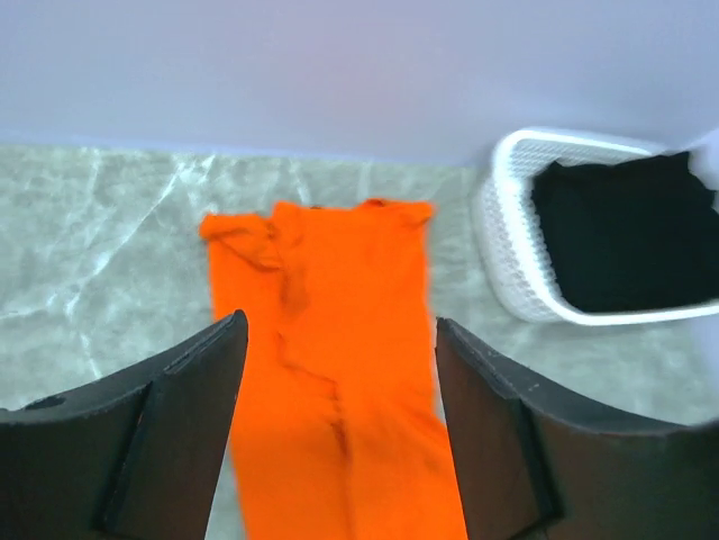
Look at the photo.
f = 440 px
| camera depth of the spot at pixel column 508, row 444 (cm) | 8 |
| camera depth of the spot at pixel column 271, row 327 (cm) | 40 |
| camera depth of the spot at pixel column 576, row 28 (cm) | 38 |
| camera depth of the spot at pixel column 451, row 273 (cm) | 51 |
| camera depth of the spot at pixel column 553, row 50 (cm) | 40 |
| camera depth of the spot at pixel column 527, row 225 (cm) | 57 |
